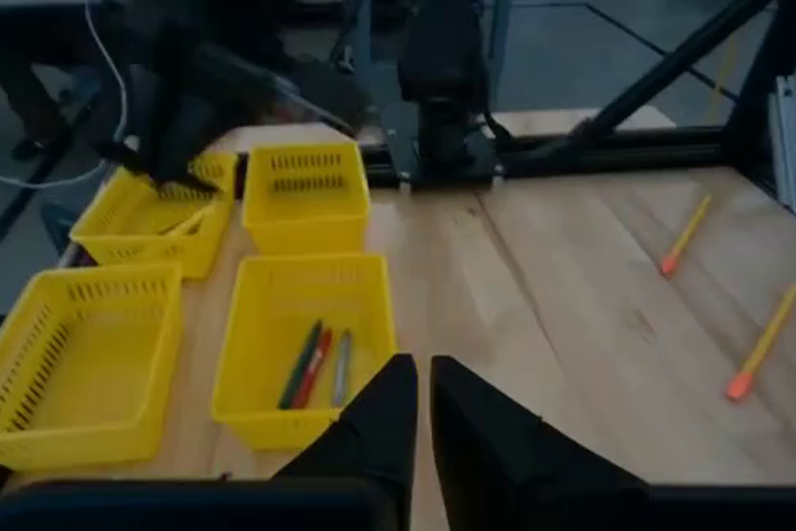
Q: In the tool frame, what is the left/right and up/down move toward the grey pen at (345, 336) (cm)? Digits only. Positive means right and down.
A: [-4.1, 11.9]
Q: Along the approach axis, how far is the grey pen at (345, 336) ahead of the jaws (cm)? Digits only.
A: 28.3
